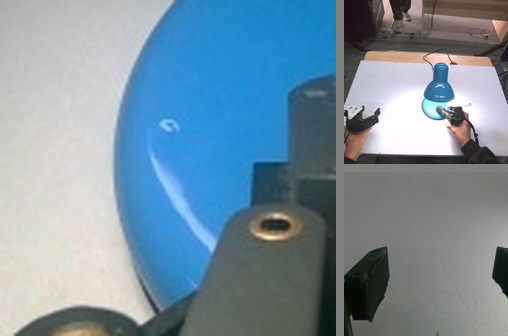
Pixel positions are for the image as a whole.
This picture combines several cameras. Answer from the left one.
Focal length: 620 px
What's the range from the camera to the point at 160,252? -> ~11.7 cm
Now find how far the point at 286,67 is from the point at 149,277. -> ~5.0 cm
Which object has the greater depth, the point at 229,175 or the point at 180,12? -> The point at 180,12
